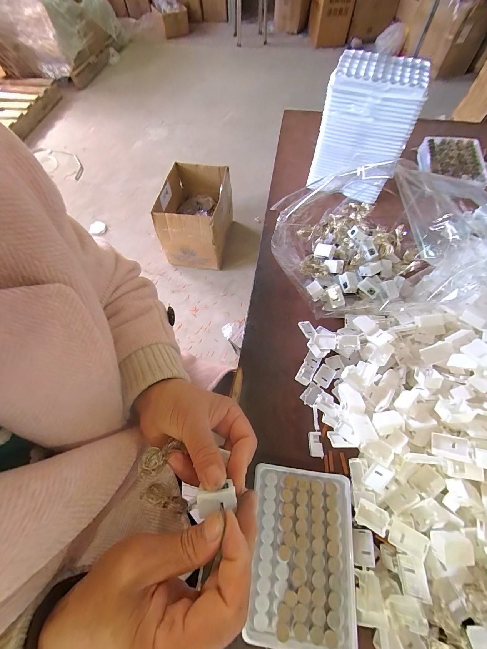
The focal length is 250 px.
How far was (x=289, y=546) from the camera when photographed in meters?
0.229

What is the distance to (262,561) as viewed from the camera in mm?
231

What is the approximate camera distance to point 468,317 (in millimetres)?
273

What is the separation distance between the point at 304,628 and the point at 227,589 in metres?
0.145

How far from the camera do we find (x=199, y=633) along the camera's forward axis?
0.123 meters

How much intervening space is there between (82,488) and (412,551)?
0.883ft

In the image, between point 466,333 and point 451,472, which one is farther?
point 466,333

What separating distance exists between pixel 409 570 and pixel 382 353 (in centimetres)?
19.0

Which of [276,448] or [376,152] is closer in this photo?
[276,448]

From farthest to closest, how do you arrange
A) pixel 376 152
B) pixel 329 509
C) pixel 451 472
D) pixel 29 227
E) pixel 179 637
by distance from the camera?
pixel 376 152 > pixel 329 509 > pixel 451 472 > pixel 29 227 > pixel 179 637

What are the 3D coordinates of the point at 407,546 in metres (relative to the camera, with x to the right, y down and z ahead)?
(0.140, 0.190, 0.214)

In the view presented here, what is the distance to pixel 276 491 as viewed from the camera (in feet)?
0.840

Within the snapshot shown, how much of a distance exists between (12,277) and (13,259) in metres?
0.012

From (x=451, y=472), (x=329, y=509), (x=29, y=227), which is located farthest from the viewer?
(x=329, y=509)

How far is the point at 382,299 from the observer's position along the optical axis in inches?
13.09

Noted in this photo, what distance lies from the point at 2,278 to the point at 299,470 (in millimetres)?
303

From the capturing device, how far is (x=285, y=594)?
218mm

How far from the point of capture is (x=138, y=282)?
13.21 inches

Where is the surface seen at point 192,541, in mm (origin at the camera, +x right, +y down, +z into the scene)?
(-32, 135, 156)

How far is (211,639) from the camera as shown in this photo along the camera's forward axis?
122mm

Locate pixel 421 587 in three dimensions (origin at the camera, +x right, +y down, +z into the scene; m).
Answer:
(0.146, 0.216, 0.205)

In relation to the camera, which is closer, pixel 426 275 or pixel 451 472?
pixel 451 472

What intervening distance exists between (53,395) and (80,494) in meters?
0.070
